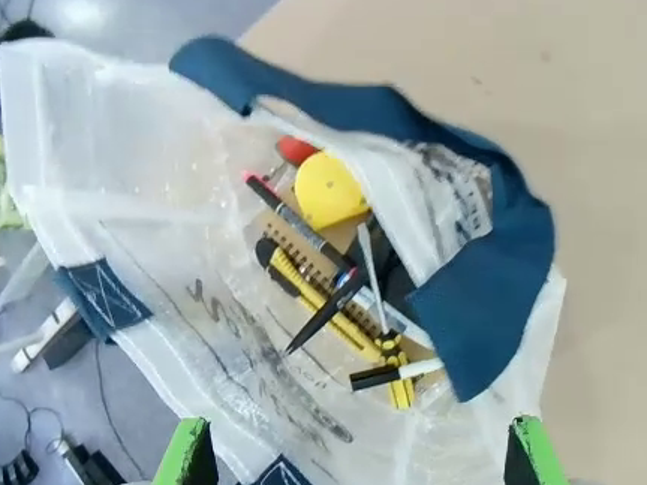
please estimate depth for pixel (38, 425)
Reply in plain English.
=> Roughly 1.708 meters from the viewpoint.
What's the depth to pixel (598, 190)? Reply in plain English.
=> Its depth is about 0.392 meters.
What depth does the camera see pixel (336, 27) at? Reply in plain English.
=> The depth is 0.441 meters.
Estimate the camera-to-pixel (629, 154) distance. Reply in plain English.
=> Somewhere near 0.379 meters.
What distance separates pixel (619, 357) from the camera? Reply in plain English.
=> Maybe 0.401 meters.
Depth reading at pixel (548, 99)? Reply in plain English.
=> 0.395 meters.
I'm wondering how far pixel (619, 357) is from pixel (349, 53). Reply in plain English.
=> Estimated: 0.346 meters.
